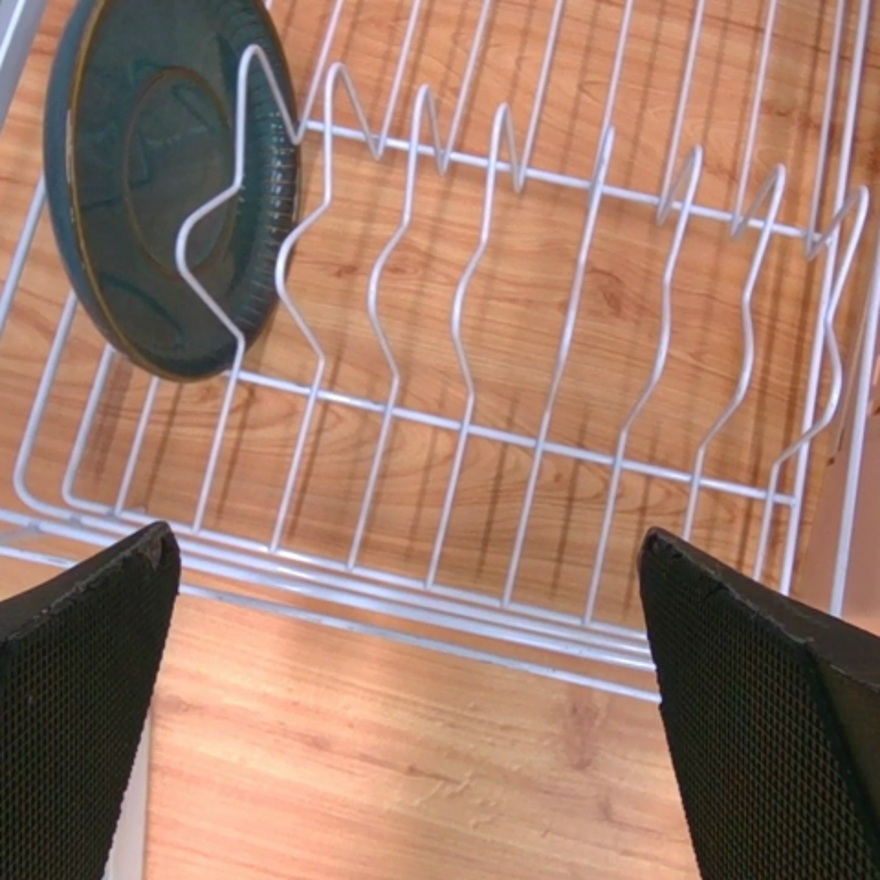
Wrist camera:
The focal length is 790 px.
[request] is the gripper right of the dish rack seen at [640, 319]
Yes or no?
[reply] no
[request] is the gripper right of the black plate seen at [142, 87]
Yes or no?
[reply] yes
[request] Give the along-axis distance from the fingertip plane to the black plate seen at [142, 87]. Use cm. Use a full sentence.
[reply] Counting only the direction the gripper points, the black plate seen at [142, 87] is ahead of the jaw tips by 17.1 centimeters.
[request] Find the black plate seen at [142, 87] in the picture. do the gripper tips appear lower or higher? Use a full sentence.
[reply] In the picture, the gripper tips appear lower than the black plate seen at [142, 87].
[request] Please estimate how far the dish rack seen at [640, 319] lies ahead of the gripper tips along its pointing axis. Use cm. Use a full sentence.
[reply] Along the tool axis, the dish rack seen at [640, 319] sits beyond the tool tip by 17.9 centimeters.
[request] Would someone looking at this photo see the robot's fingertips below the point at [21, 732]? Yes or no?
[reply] No.
